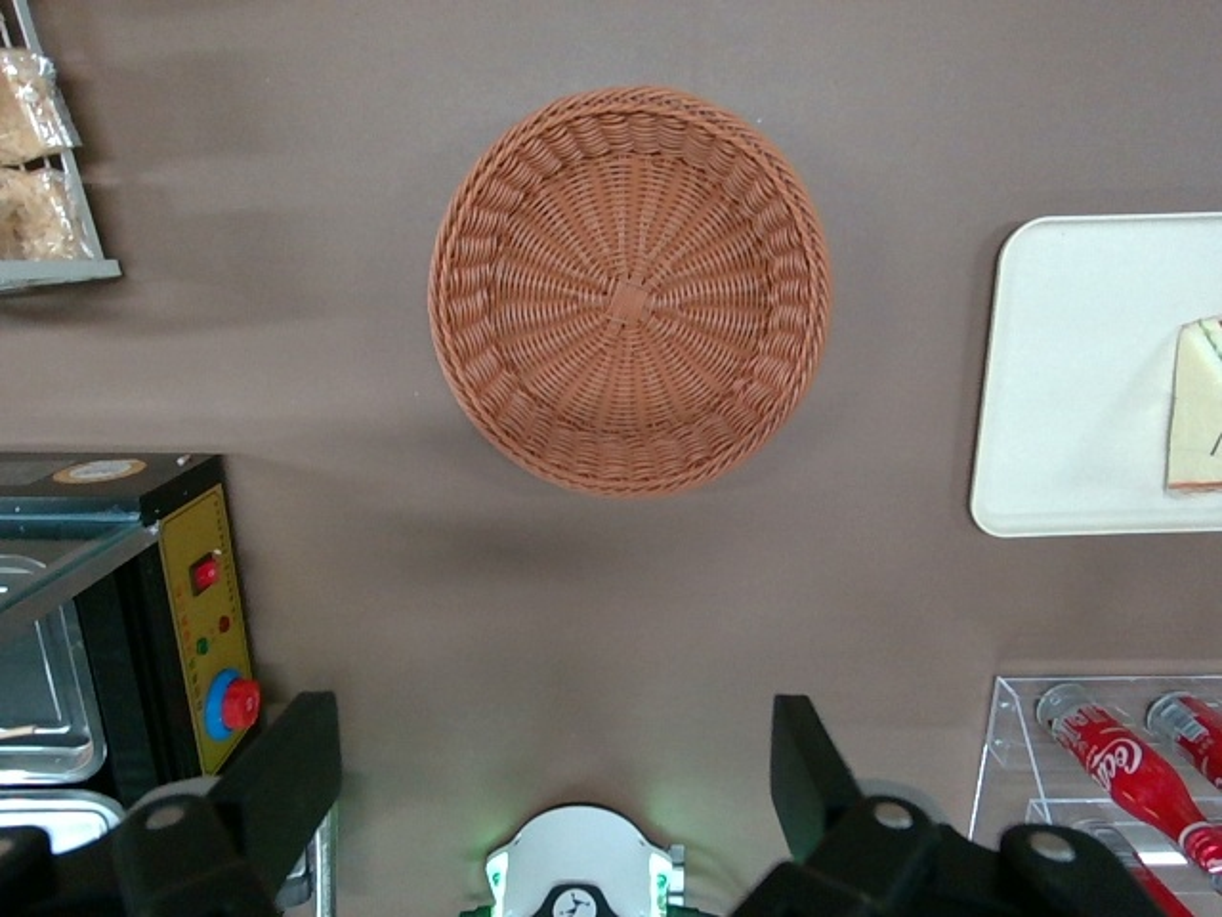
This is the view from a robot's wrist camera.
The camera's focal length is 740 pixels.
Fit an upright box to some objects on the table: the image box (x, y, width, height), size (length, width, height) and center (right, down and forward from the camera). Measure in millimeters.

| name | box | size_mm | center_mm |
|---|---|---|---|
| round wicker basket | [430, 88, 401, 409] | [284, 282, 60] | [14, -118, 568] |

